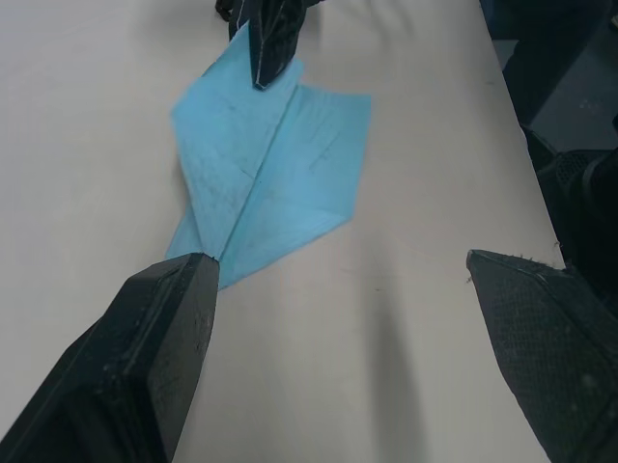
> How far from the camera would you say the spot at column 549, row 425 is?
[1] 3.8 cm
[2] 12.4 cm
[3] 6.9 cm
[3] 6.9 cm
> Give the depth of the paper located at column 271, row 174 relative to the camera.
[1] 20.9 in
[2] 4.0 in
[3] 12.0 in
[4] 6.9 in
[4] 6.9 in
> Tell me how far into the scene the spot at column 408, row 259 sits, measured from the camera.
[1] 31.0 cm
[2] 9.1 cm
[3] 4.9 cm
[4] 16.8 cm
[4] 16.8 cm
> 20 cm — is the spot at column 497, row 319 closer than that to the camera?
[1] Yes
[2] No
[1] Yes
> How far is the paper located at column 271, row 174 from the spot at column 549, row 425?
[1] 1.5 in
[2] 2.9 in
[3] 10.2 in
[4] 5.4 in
[4] 5.4 in
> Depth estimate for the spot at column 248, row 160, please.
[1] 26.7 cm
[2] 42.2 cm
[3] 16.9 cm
[3] 16.9 cm
